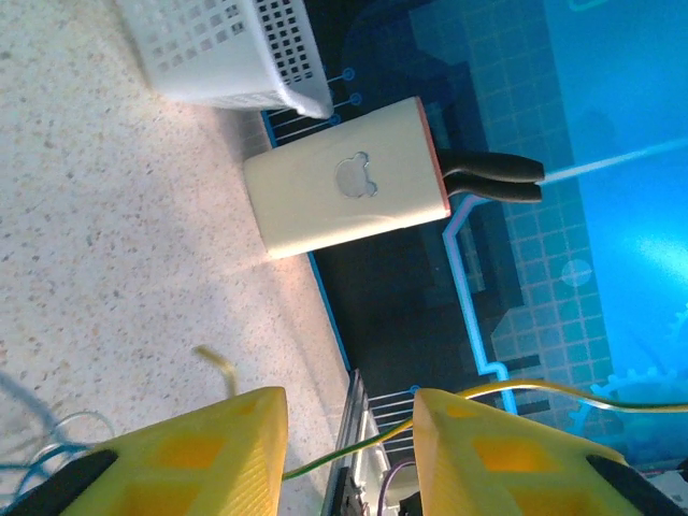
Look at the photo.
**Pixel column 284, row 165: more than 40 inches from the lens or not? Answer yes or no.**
No

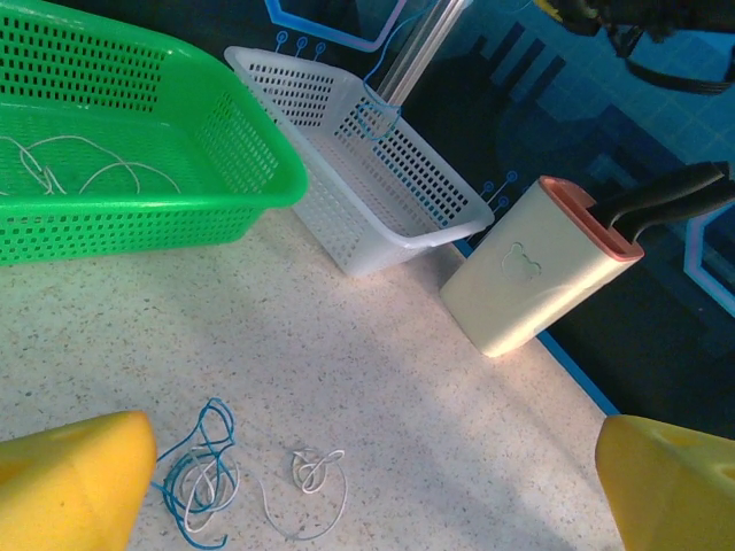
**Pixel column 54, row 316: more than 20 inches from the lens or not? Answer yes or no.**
No

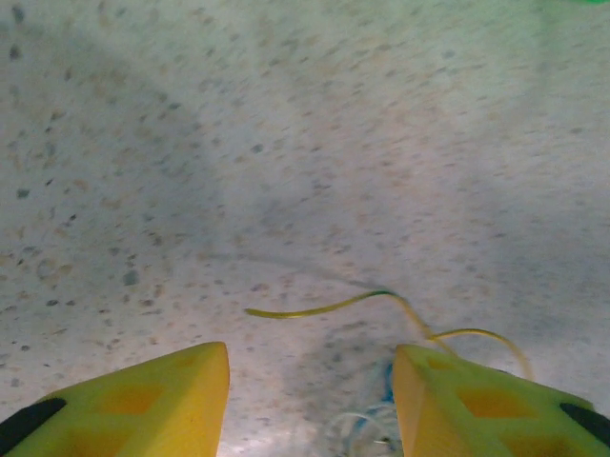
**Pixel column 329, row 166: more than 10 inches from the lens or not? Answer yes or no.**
No

